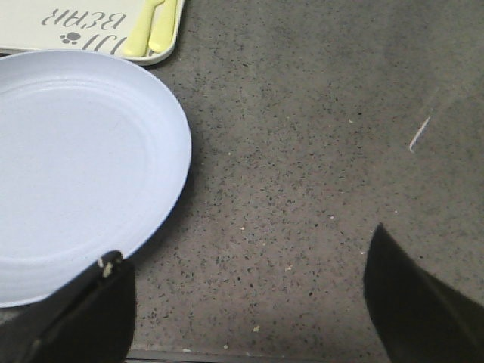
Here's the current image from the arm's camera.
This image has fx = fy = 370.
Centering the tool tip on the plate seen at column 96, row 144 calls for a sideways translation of 13 centimeters to the left.
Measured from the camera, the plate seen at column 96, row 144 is 32 centimeters away.
